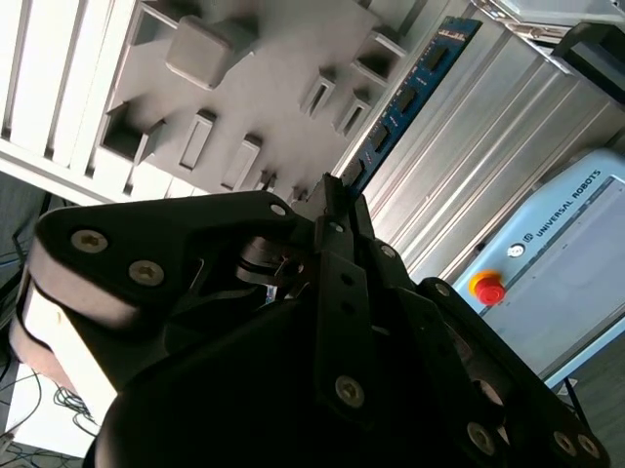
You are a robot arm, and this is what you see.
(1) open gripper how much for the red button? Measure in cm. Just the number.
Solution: 2.8
